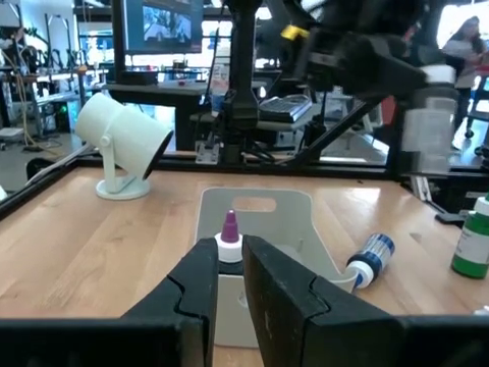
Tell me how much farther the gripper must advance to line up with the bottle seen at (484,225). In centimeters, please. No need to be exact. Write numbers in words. Twenty-four centimetres
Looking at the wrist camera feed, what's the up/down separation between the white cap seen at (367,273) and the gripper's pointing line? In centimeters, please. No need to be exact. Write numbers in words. Sixteen centimetres down
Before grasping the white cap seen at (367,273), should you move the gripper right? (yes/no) Yes
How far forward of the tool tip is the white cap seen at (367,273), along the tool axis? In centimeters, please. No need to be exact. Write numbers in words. Twenty-one centimetres
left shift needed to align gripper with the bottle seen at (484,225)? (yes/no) No
